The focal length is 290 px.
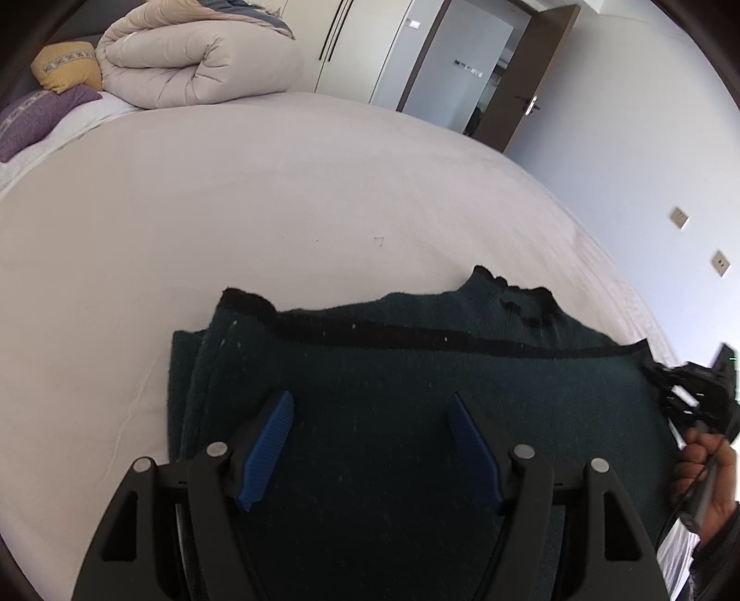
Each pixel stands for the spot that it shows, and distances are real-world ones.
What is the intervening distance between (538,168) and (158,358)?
2.192 meters

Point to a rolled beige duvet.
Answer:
(194, 59)

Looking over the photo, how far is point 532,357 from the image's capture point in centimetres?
18.6

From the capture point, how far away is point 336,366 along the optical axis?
0.130 m

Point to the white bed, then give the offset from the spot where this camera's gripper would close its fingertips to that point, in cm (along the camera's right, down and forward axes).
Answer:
(231, 207), offset (-13.0, -14.1, 9.8)

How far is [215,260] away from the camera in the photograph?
0.182m

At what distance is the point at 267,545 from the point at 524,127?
8.216 ft

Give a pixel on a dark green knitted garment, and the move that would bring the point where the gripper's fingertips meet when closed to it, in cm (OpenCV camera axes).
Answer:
[416, 392], offset (2.2, -0.1, 0.3)

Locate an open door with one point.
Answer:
(527, 76)

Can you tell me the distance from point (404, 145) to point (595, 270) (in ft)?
1.607

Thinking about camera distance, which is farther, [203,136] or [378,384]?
[203,136]

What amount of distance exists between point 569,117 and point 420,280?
2.111 m

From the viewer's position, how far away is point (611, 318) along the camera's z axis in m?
0.336

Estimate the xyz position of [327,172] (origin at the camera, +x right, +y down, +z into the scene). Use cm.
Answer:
(-5.5, -19.1, 32.9)

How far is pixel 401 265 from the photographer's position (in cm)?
24.0

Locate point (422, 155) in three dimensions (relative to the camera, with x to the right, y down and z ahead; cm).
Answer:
(11.0, -35.3, 52.7)

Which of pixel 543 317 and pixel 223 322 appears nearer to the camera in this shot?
pixel 223 322

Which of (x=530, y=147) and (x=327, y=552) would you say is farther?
(x=530, y=147)

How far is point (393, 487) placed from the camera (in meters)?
0.104

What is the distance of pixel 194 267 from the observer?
0.172 meters

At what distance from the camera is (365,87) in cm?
161.0
